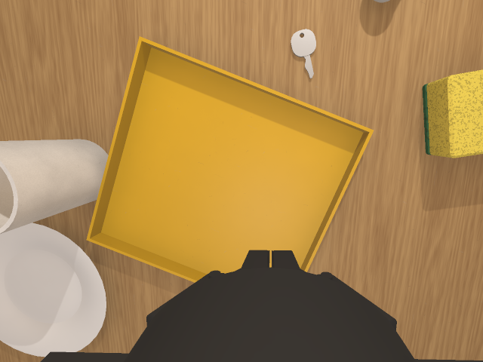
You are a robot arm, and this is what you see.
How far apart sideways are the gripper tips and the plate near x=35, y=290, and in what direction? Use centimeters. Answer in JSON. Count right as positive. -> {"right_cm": -27.1}
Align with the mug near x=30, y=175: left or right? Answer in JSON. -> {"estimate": "left"}
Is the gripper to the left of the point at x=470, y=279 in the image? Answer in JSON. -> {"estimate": true}
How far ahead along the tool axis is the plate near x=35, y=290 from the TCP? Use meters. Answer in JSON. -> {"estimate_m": 0.141}
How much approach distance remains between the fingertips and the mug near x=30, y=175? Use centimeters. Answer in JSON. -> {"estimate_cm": 5.4}
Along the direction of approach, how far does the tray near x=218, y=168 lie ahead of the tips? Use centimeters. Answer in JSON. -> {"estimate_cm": 13.1}
